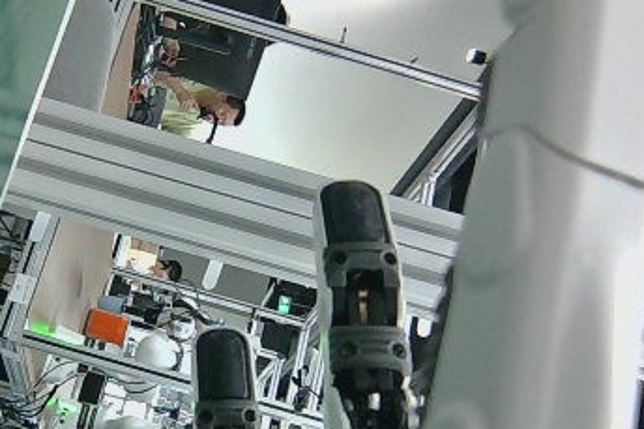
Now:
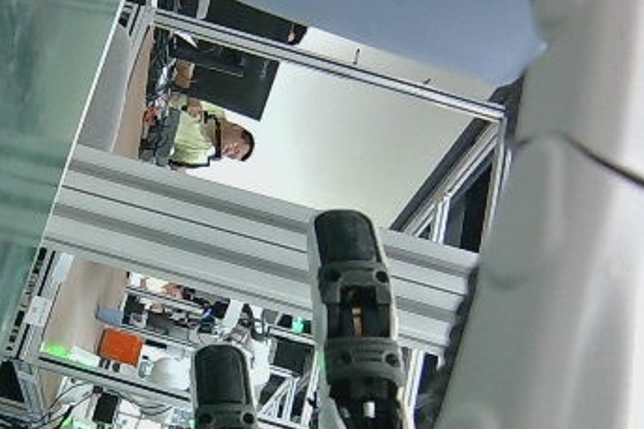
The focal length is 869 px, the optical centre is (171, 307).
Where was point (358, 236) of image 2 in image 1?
moved
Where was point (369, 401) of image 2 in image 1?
moved
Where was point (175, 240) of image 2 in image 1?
[160, 201]
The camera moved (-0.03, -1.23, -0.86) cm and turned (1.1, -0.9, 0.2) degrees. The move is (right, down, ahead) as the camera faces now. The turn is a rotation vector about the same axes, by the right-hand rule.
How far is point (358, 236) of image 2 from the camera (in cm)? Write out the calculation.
In image 1: it moved, so can't triangulate
Depth by eye ≈ 23.3 cm
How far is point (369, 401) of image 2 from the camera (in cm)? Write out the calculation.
In image 1: it moved, so can't triangulate
Depth by eye ≈ 20.7 cm
